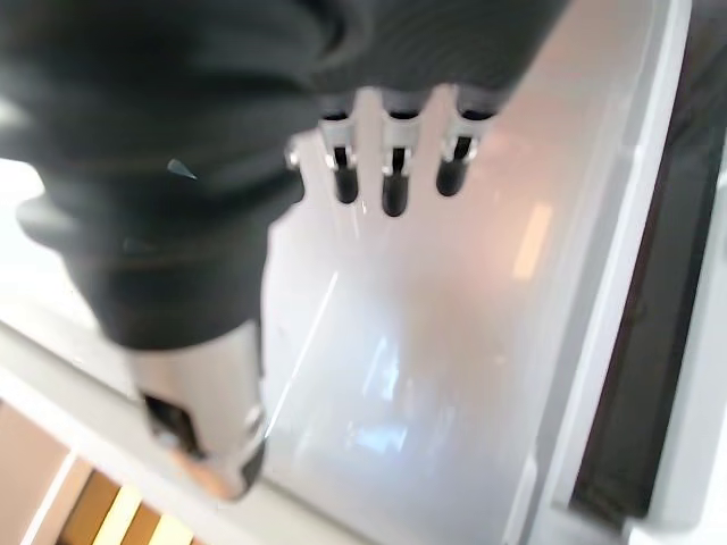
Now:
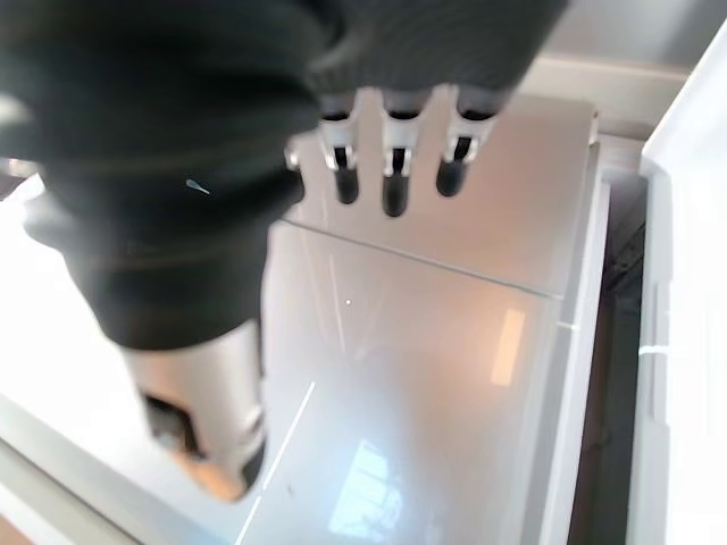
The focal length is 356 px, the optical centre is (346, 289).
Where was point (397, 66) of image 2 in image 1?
on the gripper
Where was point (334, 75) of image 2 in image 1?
on the gripper
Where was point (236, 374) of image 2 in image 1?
on the gripper
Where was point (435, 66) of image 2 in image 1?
on the gripper
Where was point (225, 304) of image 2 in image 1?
on the gripper
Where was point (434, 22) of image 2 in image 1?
on the gripper
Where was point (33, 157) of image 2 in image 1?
on the gripper
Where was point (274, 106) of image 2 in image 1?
on the gripper
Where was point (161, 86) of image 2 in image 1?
on the gripper
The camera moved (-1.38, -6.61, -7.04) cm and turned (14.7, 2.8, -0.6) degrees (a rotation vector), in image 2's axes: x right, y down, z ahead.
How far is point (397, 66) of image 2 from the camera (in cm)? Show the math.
In image 1: it moves with the camera, so can't triangulate
Estimated depth ≈ 6.3 cm
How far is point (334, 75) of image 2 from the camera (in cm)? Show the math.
In image 1: it moves with the camera, so can't triangulate
Estimated depth ≈ 6.0 cm
